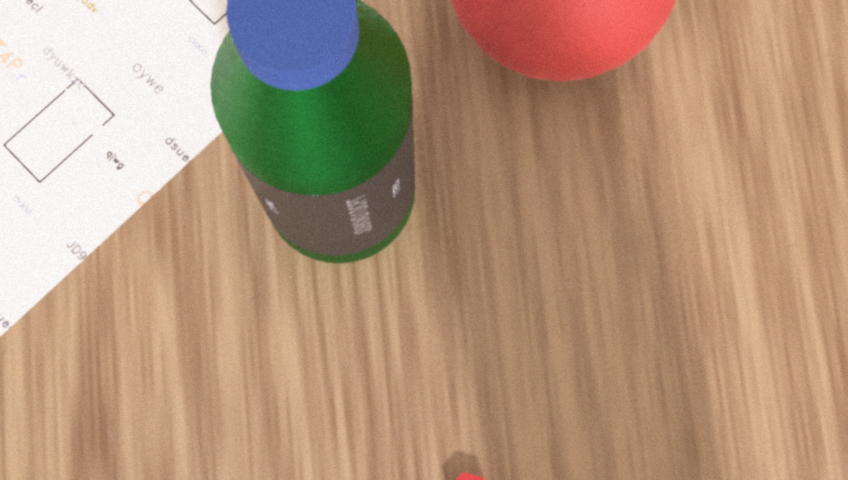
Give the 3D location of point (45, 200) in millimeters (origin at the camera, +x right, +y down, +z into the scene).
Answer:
(-136, -14, 440)

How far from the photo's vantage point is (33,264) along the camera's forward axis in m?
0.43

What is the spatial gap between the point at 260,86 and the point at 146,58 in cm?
16.7

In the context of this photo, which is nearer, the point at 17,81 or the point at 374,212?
the point at 374,212

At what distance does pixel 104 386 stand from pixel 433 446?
11.7 cm

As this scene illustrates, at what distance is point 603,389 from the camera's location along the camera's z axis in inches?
16.75

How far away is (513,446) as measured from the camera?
42.1 centimetres

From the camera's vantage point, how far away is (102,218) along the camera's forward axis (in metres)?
0.44

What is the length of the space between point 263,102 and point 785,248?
0.22 metres

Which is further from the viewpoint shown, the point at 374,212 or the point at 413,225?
the point at 413,225

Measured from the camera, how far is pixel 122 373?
0.43m

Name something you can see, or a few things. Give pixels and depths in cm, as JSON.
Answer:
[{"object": "bottle", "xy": [319, 121], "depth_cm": 30.6}]

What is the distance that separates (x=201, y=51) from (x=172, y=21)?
16mm

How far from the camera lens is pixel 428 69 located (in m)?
0.45

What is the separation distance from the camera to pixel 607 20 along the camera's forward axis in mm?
389

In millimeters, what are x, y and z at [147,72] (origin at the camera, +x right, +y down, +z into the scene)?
(-102, -62, 450)

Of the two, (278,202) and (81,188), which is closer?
(278,202)

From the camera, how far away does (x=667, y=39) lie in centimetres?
45.3
